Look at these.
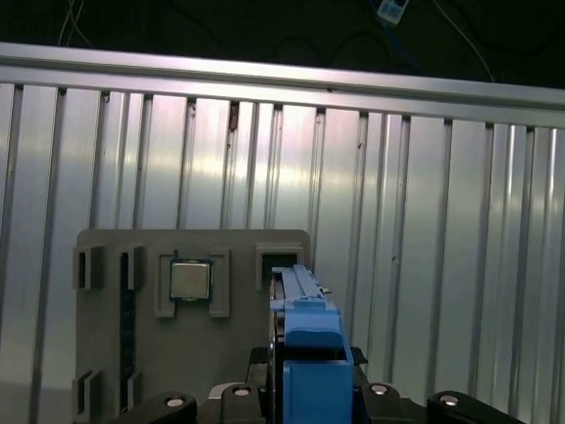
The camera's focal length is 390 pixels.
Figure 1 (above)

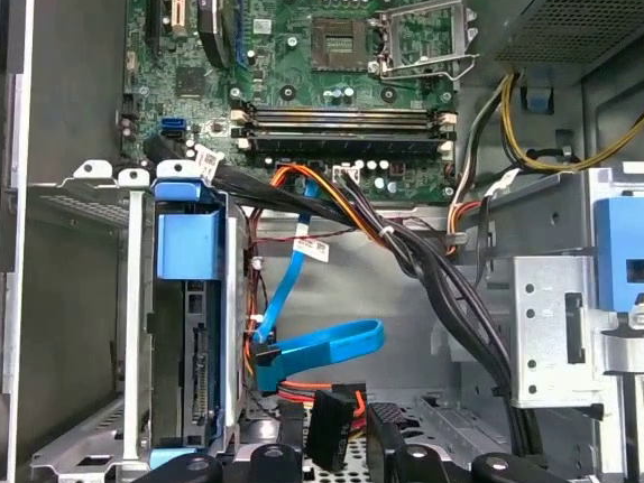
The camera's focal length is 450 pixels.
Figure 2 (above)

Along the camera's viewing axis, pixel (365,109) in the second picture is 328 millimetres out.
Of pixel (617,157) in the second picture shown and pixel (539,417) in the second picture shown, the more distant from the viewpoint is pixel (617,157) in the second picture shown.
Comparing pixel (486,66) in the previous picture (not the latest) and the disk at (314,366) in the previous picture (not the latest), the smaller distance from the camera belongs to the disk at (314,366) in the previous picture (not the latest).
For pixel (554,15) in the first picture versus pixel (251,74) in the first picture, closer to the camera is pixel (251,74) in the first picture.
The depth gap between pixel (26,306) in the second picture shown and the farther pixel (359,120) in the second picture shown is 143 millimetres.
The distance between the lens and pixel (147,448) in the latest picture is 174 millimetres.
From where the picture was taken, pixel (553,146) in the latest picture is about 351 millimetres away.
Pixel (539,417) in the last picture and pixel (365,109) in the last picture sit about 227 millimetres from each other.
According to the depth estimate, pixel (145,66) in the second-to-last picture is 355 millimetres from the camera.
